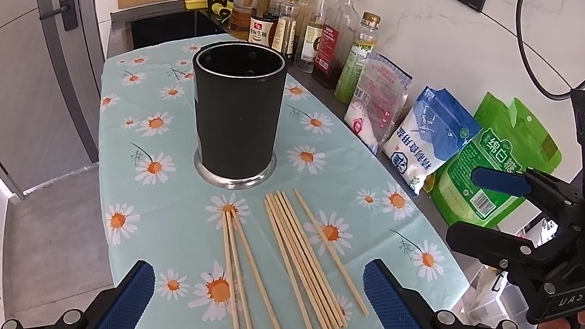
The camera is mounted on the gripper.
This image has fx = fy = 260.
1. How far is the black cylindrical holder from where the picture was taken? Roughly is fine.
approx. 0.23m
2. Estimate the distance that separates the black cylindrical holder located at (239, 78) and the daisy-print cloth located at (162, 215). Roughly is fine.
approx. 0.19m
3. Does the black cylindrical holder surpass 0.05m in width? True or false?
true
